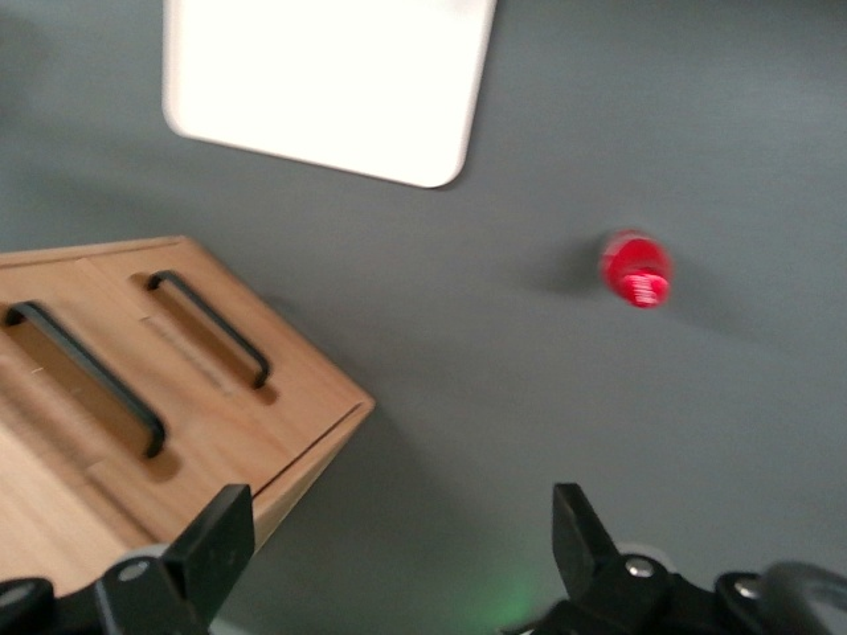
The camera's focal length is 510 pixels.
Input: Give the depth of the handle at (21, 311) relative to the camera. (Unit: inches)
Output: 15.7 inches, roughly.
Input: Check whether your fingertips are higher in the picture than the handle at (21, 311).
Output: No.
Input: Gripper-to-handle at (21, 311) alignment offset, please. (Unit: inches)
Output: Correction is 12.4 inches left and 1.1 inches up.
